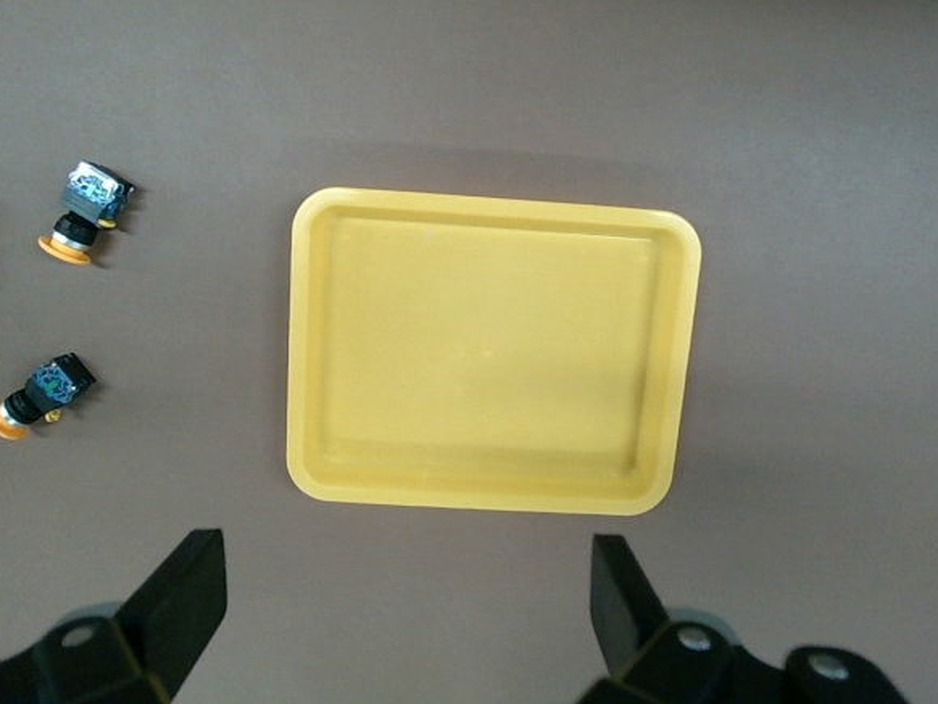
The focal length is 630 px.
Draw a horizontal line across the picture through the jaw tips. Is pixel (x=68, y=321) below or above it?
Above
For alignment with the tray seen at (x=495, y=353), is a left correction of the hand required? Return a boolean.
False
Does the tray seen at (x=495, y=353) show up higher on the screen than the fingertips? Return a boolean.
True
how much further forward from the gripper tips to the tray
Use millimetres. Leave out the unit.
381
